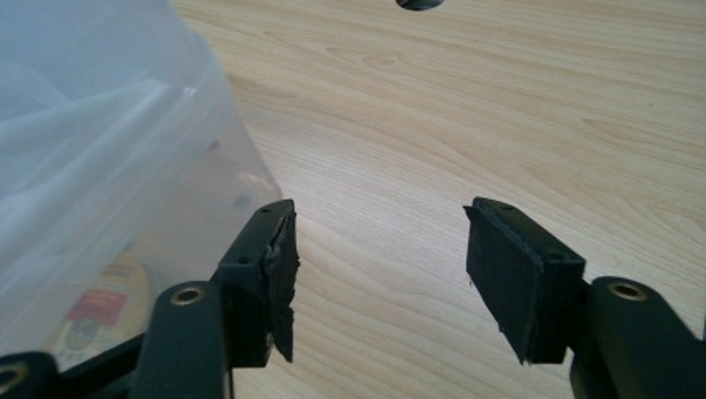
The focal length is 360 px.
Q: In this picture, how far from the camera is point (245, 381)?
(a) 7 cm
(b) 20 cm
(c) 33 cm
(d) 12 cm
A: (b) 20 cm
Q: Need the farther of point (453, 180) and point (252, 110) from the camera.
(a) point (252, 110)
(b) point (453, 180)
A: (a) point (252, 110)
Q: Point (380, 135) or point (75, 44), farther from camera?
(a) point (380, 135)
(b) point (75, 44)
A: (a) point (380, 135)
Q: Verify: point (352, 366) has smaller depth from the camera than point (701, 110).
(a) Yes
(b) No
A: (a) Yes
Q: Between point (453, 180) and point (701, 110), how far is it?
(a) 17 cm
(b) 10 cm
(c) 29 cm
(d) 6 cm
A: (a) 17 cm
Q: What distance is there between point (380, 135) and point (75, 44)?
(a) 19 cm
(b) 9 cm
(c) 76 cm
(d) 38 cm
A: (a) 19 cm
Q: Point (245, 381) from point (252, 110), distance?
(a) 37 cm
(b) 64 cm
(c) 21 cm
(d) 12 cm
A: (c) 21 cm
